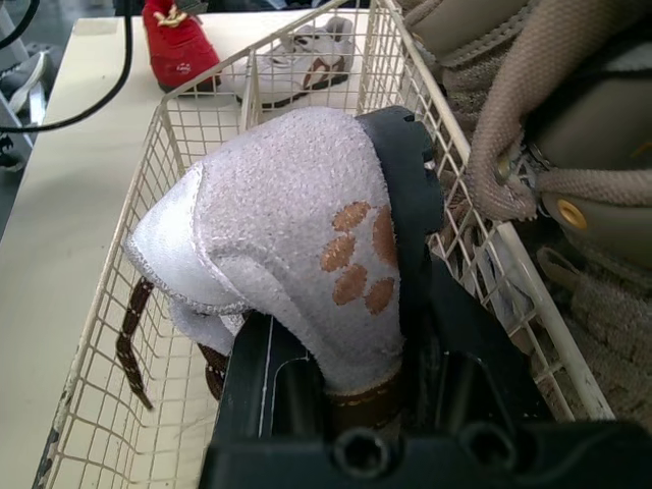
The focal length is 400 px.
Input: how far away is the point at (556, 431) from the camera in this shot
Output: 4.9 cm
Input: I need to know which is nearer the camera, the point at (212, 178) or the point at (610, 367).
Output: The point at (212, 178)
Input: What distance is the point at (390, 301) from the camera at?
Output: 6.1 cm
